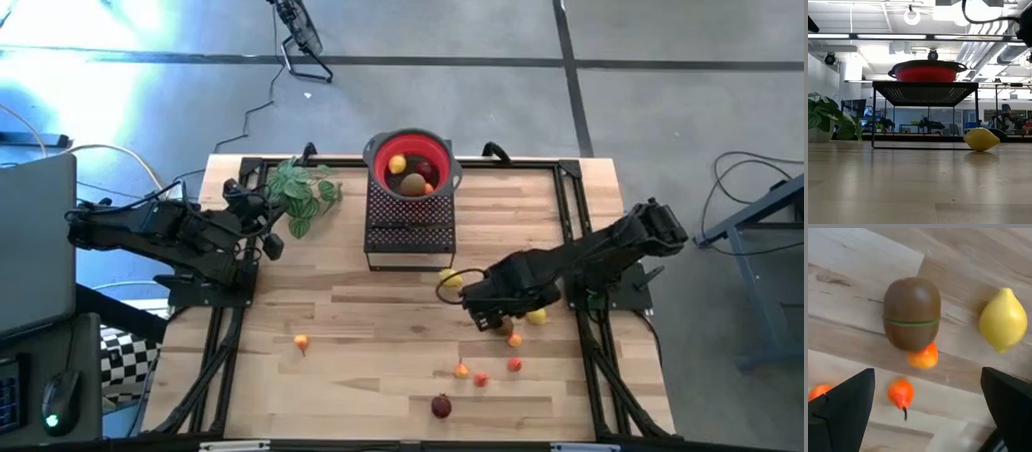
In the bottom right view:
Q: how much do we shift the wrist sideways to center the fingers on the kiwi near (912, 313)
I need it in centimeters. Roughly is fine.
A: 1 centimeter left.
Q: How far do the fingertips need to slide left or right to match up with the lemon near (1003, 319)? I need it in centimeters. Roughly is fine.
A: 7 centimeters right.
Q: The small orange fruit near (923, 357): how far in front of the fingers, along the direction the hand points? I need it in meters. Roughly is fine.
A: Roughly 0.09 meters.
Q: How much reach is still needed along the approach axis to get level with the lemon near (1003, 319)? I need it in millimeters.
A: Roughly 88 millimeters.
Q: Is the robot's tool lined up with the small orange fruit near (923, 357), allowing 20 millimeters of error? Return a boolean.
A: False
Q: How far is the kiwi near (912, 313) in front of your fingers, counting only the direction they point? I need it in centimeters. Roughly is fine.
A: Roughly 7 centimeters.
